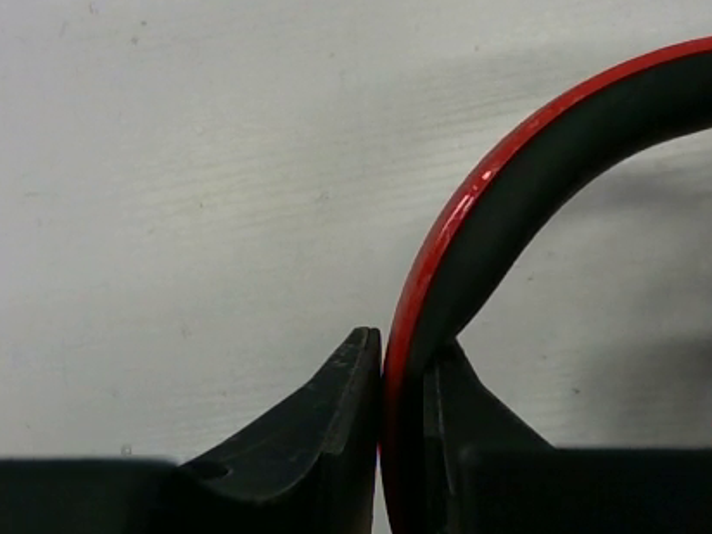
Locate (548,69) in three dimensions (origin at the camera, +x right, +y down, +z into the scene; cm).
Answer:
(6.6, -6.7, 22.5)

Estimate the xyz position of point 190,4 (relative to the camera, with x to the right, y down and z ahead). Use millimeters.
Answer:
(-57, -91, 242)

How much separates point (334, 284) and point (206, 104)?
0.077 metres

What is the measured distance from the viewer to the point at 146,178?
9.61 inches

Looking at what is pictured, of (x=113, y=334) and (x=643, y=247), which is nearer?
(x=643, y=247)

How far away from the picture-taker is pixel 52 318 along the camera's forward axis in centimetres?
24.9

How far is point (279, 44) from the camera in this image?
0.780 ft

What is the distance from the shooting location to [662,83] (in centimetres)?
12.1

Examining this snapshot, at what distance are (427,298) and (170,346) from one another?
0.476 feet

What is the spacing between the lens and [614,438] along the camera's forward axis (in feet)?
0.733

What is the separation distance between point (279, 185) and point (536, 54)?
3.91 inches

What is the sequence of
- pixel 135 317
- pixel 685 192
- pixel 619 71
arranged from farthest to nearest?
pixel 135 317 → pixel 685 192 → pixel 619 71

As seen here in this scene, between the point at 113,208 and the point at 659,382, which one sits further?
the point at 113,208

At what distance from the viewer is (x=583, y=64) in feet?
0.735

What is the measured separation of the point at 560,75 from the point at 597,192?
42mm

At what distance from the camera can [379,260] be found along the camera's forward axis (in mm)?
234

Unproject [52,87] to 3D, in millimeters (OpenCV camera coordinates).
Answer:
(-106, -63, 248)

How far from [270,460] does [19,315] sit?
20.1cm

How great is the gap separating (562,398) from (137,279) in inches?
6.04

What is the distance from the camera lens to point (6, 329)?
0.824 ft

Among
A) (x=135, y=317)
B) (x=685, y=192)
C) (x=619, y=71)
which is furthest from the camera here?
(x=135, y=317)

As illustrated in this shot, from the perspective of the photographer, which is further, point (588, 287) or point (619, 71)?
point (588, 287)

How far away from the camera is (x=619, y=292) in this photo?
22.3cm
